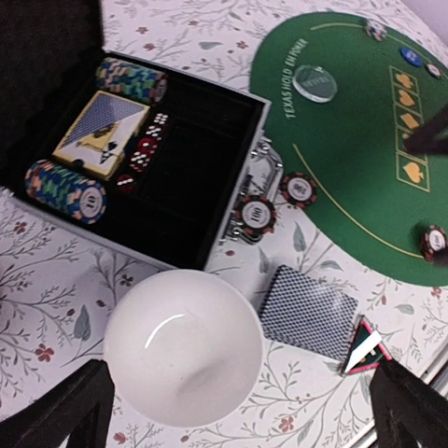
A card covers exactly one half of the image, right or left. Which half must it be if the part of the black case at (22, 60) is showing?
right
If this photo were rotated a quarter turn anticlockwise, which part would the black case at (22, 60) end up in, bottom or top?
bottom
